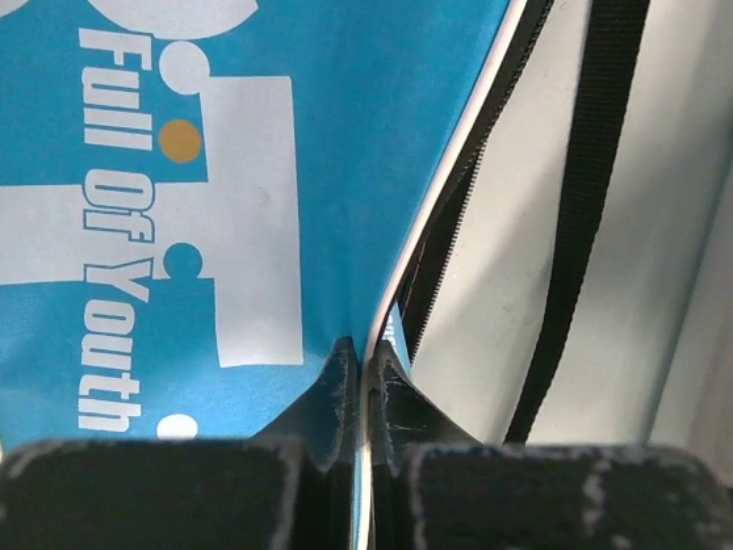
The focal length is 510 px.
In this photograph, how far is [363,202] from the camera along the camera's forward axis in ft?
0.55

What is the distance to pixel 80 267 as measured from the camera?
167 millimetres

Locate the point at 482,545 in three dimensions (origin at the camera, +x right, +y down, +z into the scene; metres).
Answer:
(0.007, 0.016, 0.030)

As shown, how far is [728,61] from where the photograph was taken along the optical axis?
211 mm

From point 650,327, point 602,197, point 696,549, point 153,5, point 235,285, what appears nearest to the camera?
point 696,549

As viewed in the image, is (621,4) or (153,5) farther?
(621,4)

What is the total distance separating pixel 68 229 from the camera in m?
0.16

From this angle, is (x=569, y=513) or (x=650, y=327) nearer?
(x=569, y=513)

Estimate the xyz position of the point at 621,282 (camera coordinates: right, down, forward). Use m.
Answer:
(0.117, 0.004, 0.232)

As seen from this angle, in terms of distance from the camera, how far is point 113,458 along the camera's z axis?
3.4cm

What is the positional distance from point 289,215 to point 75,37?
7.9 cm

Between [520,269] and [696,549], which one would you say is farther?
[520,269]

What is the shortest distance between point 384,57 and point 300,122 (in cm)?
3.3

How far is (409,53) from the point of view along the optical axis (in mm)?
156

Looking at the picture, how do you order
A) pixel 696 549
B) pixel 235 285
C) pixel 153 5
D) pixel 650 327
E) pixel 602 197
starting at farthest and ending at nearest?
pixel 650 327 → pixel 602 197 → pixel 235 285 → pixel 153 5 → pixel 696 549

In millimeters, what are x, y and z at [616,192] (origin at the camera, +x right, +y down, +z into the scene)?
(106, -35, 217)

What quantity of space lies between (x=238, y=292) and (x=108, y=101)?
0.07 metres

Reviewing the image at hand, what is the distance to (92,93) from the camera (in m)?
0.15

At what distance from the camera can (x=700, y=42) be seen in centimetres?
20.6

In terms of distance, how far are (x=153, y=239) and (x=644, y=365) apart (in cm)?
23.1

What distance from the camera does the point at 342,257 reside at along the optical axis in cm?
17.3

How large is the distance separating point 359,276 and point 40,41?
0.379ft
